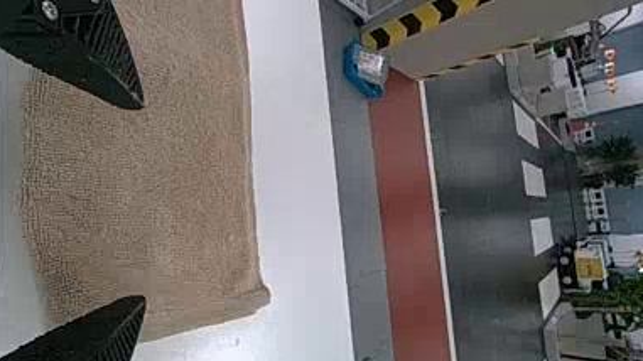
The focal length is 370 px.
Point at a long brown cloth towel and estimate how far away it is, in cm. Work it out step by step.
Position in the image: (137, 188)
Edge pixels: (22, 180), (248, 159)
Span in pixels = √((248 − 22)² + (180 − 159)²) = 227 px
Actual span ≈ 16.5 cm
Distance = focal length × actual span ÷ span in pixels = 370 × 16.5 ÷ 227 = 26.9 cm
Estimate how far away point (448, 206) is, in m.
3.02
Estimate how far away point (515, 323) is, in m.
4.22
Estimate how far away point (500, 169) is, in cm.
455.2
